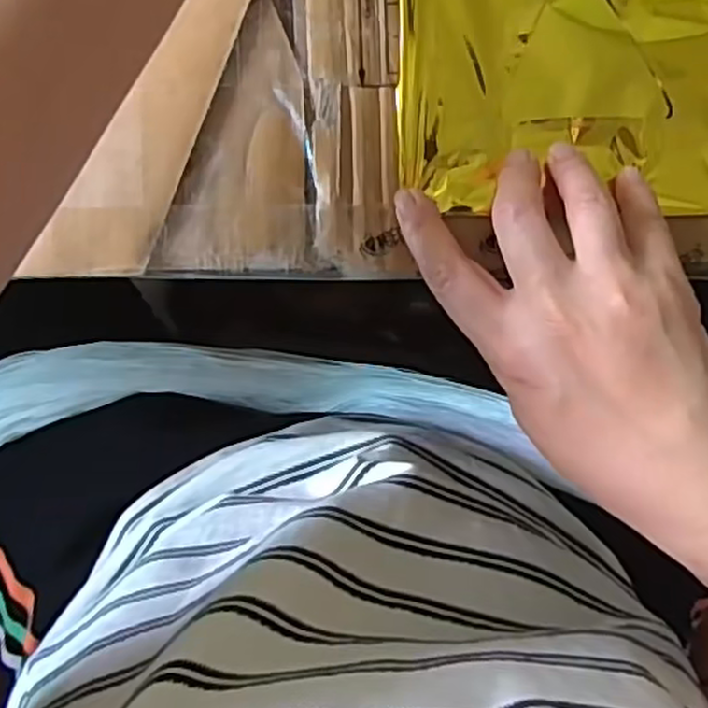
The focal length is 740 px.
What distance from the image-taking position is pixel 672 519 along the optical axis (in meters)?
0.261

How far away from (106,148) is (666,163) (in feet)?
0.781

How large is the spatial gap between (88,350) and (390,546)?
0.256m

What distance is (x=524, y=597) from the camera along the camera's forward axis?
355 millimetres

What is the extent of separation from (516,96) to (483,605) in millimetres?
218

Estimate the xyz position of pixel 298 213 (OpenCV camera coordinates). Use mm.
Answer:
(-23, -63, 312)

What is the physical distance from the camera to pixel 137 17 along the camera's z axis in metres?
0.226

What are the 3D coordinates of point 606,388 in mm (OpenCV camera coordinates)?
(87, 9, 259)

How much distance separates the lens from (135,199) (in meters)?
0.306

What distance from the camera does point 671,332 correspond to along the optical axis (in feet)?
0.836

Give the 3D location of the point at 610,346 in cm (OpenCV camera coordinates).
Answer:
(8.9, -0.5, 25.7)

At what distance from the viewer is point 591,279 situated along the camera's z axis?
0.259 meters

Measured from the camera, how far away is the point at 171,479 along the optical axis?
44.1 cm

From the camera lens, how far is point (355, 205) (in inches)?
12.25

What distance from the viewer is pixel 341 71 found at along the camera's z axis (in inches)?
11.92
